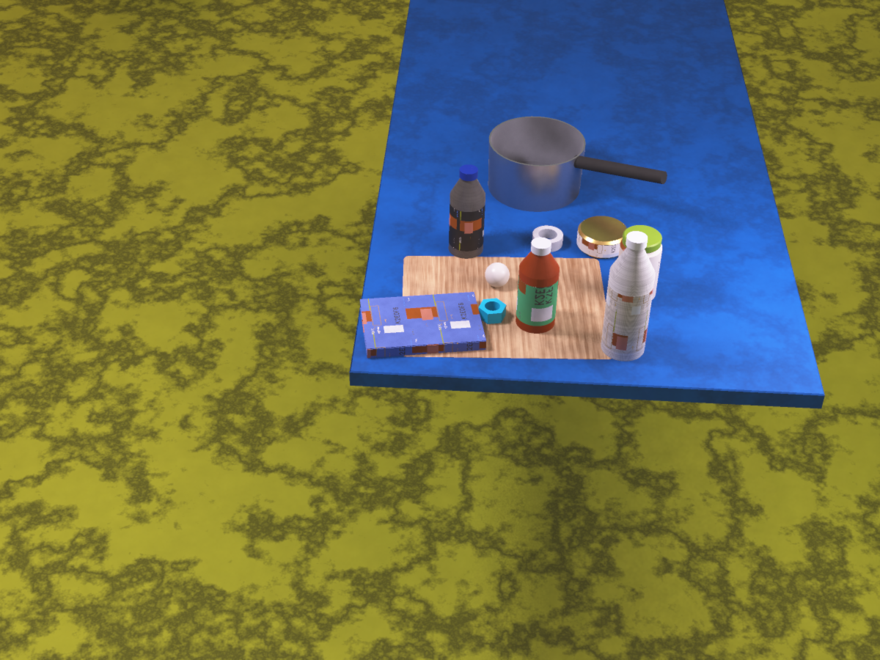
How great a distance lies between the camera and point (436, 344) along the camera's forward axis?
2062 millimetres

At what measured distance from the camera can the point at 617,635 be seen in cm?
257.1

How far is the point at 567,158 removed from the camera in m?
2.469

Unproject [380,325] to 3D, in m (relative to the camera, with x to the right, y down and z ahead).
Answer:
(-0.091, -0.006, 2.093)

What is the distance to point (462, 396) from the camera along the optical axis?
10.162 ft

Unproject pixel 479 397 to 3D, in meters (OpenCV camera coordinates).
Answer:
(0.091, 0.154, 3.095)

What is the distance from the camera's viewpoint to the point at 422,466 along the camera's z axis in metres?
2.916

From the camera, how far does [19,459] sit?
291.1 centimetres

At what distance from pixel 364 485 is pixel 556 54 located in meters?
0.991

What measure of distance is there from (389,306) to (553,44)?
0.995 metres

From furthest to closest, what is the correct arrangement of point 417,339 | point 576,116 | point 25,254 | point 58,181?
point 58,181 → point 25,254 → point 576,116 → point 417,339

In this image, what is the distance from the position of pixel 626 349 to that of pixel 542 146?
1.885 ft

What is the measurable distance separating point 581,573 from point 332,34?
94.90 inches

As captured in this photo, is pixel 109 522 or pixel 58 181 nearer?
pixel 109 522

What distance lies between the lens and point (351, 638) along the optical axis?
2.554 meters

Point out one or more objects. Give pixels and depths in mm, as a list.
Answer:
- bottle (537,289): 2060 mm

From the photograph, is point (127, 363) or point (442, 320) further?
point (127, 363)

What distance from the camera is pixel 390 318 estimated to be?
2.108 m
